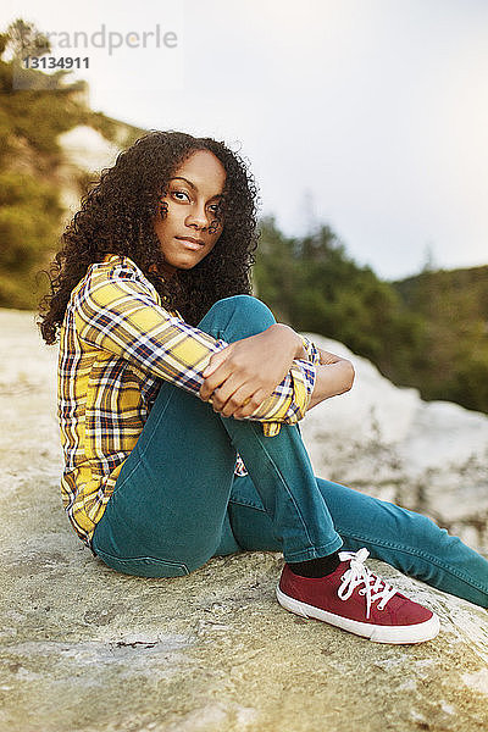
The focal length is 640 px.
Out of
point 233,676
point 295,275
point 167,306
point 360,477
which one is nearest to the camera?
point 233,676

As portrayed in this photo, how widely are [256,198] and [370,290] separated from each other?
59.9 ft

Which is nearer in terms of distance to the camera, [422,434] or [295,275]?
[422,434]

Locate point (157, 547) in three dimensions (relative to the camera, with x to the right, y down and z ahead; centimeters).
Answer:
(-21, 43, 153)

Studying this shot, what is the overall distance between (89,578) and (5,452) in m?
1.52

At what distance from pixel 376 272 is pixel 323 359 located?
20174 mm

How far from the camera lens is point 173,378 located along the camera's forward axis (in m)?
1.33

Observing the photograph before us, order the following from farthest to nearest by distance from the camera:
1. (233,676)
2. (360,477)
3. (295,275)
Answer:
(295,275) → (360,477) → (233,676)

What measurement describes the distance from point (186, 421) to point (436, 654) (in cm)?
73

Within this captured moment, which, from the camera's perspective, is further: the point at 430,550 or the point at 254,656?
the point at 430,550

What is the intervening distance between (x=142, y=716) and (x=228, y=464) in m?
0.53

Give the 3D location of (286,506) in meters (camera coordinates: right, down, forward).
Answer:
(0.09, 0.31, 1.41)

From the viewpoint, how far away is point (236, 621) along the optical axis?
1.50 m

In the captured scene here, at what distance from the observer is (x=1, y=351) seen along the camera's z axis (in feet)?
15.2

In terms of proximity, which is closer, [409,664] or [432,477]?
[409,664]

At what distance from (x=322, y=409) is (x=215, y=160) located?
133 inches

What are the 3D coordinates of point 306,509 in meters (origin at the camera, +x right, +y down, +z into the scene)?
(0.14, 0.32, 1.41)

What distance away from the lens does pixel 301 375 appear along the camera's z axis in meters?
1.42

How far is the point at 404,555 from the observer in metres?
1.90

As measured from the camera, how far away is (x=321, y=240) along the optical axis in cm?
2383

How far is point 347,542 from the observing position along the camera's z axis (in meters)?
1.88

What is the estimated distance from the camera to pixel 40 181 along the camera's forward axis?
37.4 feet

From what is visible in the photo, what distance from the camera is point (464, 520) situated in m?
4.68
